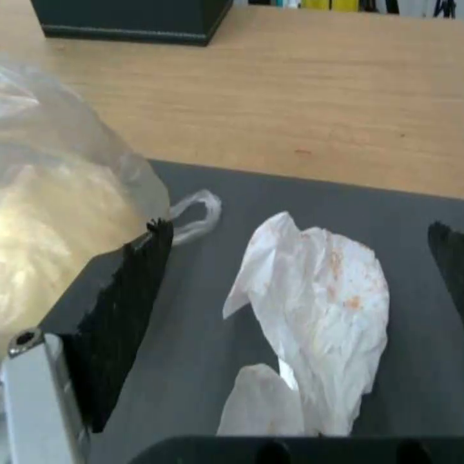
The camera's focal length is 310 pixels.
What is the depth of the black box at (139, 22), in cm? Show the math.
Actual span ≈ 21.5 cm
Edge pixels: (39, 22), (220, 22)
Span in the image = 220 - 39 = 181 px
Depth = focal length * actual span / span in the image = 310 * 21.5 / 181 = 36.8 cm
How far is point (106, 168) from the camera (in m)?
0.14
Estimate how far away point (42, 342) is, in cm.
6.6
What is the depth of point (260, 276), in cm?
11.8
